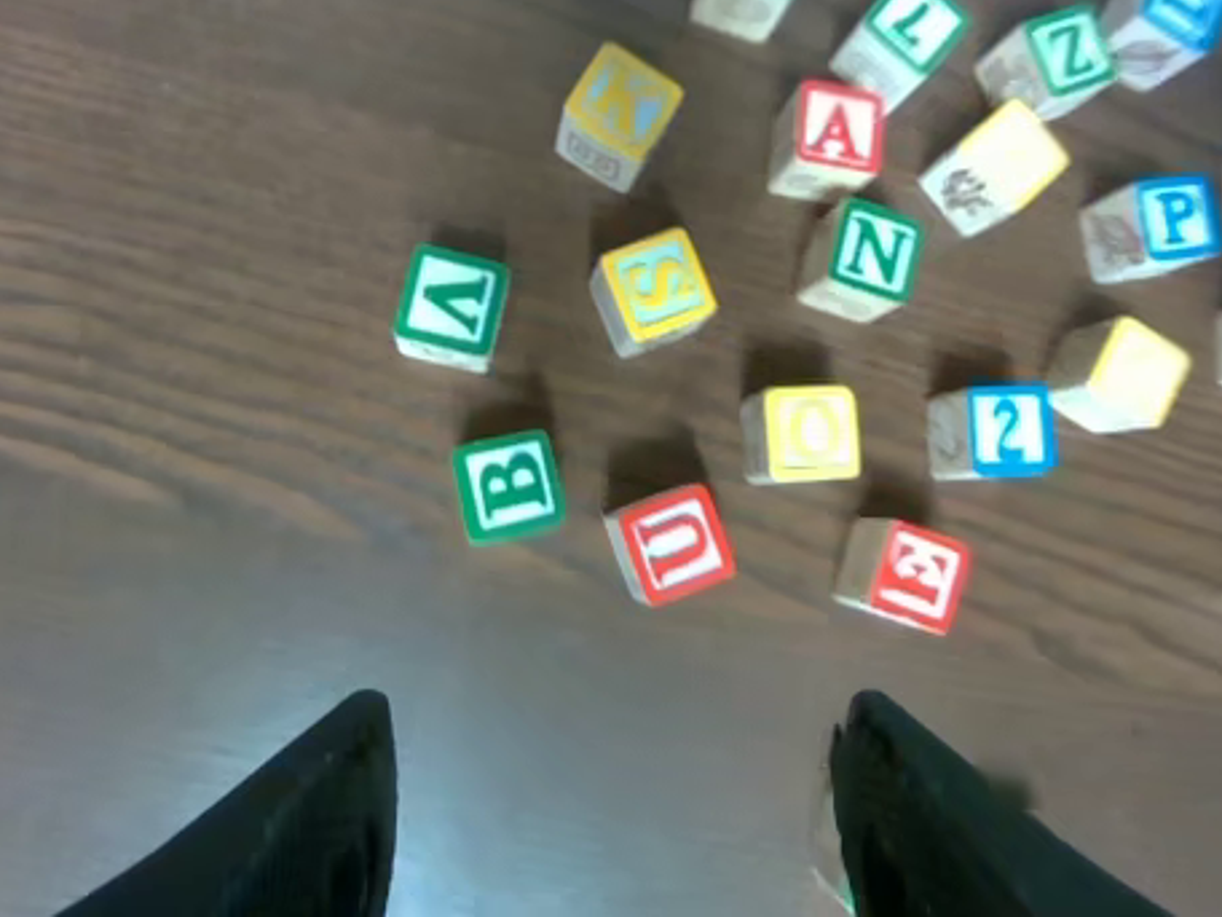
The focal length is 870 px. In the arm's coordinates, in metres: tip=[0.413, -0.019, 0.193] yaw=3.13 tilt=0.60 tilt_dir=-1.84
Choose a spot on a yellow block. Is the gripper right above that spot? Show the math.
Yellow block: at (660, 285)
Where the gripper would land: (504, 606)
Offset right in the image ≈ 0.046 m
Offset up in the image ≈ 0.103 m
Image right, in the arm's axes = (cos(yaw), sin(yaw)) = (cos(3.13), sin(3.13)) = (-1.000, 0.012)
Image up, in the arm's axes = (-sin(yaw), cos(yaw)) = (-0.012, -1.000)
Move = offset right × image right + offset up × image up = 0.046 × (-1.000, 0.012) + 0.103 × (-0.012, -1.000) = (-0.047, -0.102) m
Goal = tip + move = (0.413, -0.019) + (-0.047, -0.102) = (0.366, -0.121) m
Distance to move = √((-0.047)² + (-0.102)²) = 0.112 m
Lined up (within 0.02 m)? 0.112 ≥ 0.02, so no
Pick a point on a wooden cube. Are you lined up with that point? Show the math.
Wooden cube: at (623, 100)
Where the gripper would land: (504, 606)
Offset right in the image ≈ 0.033 m
Offset up in the image ≈ 0.162 m
Image right, in the arm's axes = (cos(yaw), sin(yaw)) = (cos(3.13), sin(3.13)) = (-1.000, 0.012)
Image up, in the arm's axes = (-sin(yaw), cos(yaw)) = (-0.012, -1.000)
Move = offset right × image right + offset up × image up = 0.033 × (-1.000, 0.012) + 0.162 × (-0.012, -1.000) = (-0.035, -0.162) m
Goal = tip + move = (0.413, -0.019) + (-0.035, -0.162) = (0.378, -0.181) m
Distance to move = √((-0.035)² + (-0.162)²) = 0.166 m
Lined up (within 0.02 m)? 0.166 ≥ 0.02, so no
